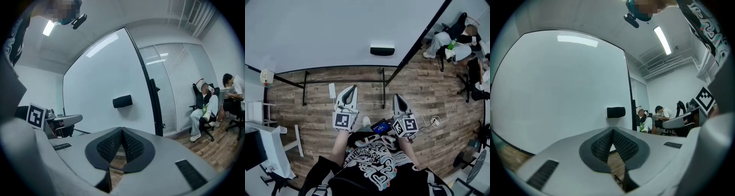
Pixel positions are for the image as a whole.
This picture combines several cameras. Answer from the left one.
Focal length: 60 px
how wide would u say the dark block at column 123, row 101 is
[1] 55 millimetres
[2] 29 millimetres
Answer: 1
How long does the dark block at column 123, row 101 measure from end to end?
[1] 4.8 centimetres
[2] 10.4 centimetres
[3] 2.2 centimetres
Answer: 2
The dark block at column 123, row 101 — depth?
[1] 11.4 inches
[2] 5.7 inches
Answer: 1
